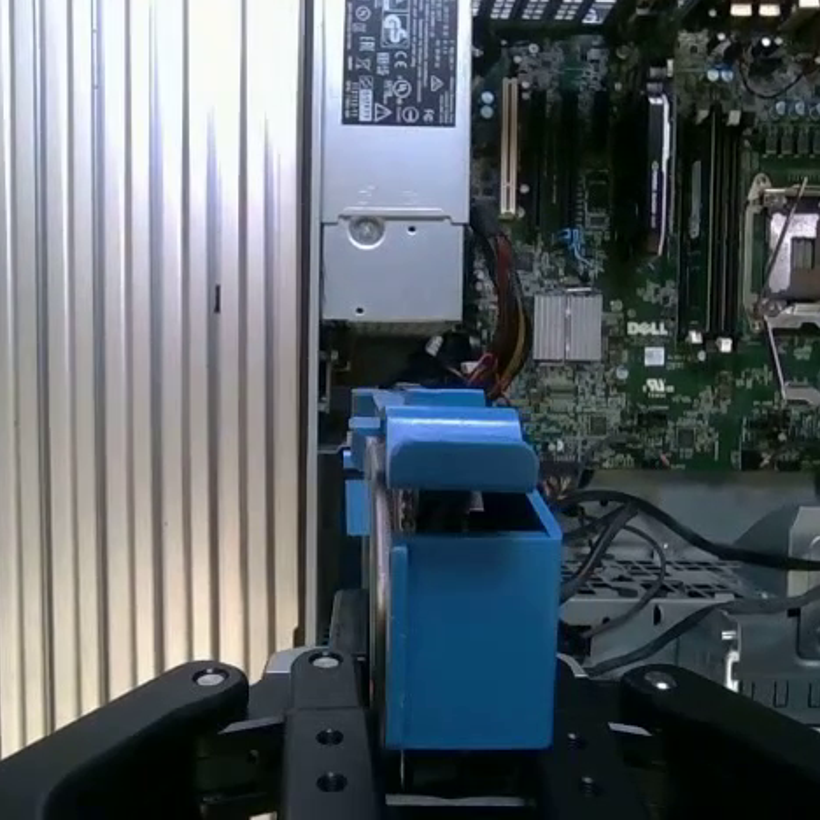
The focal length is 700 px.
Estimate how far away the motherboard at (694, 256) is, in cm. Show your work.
True size ≈ 28.3 cm
Edges: (694, 32), (694, 468)
Size in the image = 468 − 32 = 436 px
Distance from the camera = focal length × true size / size in the image = 700 × 28.3 / 436 = 45.4 cm
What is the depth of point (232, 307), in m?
0.481
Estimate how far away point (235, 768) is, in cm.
10.0
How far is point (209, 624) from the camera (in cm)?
48.3
